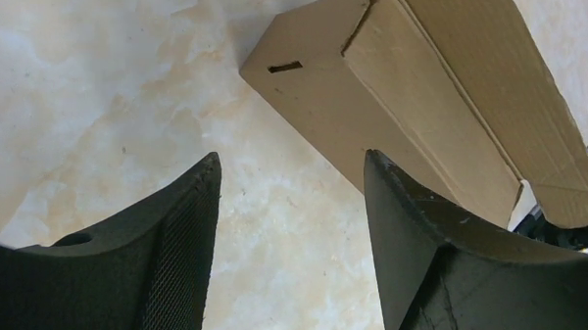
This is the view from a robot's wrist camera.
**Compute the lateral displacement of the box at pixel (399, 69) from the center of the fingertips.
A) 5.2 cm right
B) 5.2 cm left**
A)

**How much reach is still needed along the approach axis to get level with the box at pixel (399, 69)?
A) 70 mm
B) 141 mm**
A)

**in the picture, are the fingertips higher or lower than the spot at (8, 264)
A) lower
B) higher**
B)

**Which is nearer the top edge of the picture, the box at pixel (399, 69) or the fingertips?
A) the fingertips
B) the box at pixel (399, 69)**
B)

